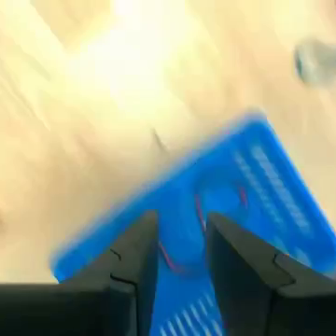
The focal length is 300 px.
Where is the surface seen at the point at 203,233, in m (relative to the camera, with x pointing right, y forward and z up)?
(0.027, 0.238, -0.052)

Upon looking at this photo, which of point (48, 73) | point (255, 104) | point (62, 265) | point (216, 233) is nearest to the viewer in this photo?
point (216, 233)

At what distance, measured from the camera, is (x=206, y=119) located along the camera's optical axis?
24.0 centimetres

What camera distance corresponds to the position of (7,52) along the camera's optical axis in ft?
0.683

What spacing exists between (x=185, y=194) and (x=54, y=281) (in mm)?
116

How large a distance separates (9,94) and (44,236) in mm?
104

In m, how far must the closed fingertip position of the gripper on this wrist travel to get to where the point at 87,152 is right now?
0.133

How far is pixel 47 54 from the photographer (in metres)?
0.214

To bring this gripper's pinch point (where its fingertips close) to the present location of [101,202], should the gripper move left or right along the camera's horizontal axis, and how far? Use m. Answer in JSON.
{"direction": "left", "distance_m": 0.056}

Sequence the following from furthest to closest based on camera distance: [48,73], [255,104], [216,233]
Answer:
[255,104] → [48,73] → [216,233]

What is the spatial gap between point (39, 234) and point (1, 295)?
19.9 centimetres

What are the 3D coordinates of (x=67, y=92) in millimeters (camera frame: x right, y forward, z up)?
(-73, 217, 55)

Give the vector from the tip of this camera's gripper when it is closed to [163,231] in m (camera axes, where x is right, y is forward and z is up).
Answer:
(-0.010, 0.122, -0.030)

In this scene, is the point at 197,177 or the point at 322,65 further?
the point at 322,65

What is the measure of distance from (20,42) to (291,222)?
0.768 ft

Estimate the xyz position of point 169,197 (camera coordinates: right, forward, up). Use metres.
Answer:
(0.001, 0.232, -0.023)

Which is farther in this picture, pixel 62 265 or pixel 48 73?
pixel 48 73

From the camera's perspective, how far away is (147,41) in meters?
0.229

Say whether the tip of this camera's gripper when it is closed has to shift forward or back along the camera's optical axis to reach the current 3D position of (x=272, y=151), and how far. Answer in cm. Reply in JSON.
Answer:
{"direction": "forward", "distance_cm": 8.2}

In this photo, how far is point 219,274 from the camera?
0.089 meters

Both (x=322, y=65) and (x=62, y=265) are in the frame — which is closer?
(x=62, y=265)

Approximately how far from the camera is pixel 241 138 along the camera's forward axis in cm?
19.5

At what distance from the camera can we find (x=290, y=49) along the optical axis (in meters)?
0.254

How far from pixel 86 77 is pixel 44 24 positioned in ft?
0.153

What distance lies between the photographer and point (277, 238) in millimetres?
243

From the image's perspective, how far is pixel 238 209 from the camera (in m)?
0.243

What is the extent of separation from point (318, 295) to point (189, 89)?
0.674 feet
